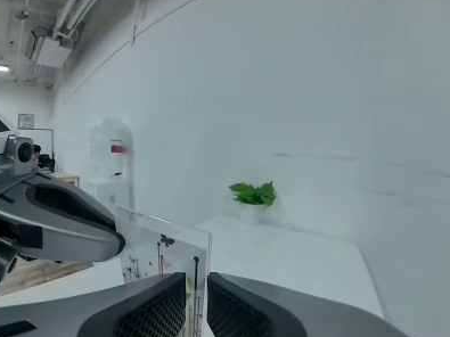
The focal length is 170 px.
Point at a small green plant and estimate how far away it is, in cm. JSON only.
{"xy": [245, 194], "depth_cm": 67.8}
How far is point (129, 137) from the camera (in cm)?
126.8
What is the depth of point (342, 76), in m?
0.49
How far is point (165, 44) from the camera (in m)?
0.98
